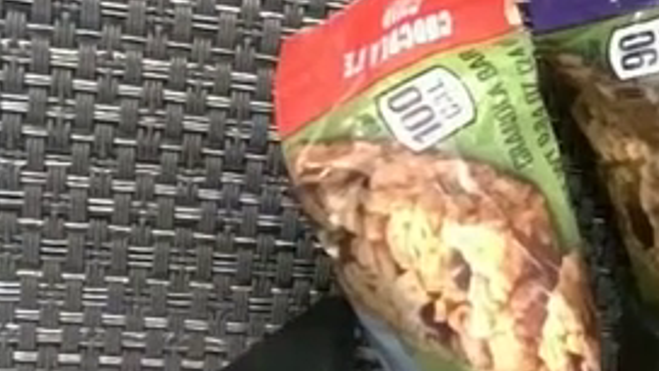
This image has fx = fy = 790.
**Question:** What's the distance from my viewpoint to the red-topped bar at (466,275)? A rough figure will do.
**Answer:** 8 cm.

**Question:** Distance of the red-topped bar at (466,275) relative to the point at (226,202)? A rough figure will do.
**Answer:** 4 cm.

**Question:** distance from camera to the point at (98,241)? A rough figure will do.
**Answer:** 10 cm.

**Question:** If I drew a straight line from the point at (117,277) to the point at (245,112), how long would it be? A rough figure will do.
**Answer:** 3 cm.

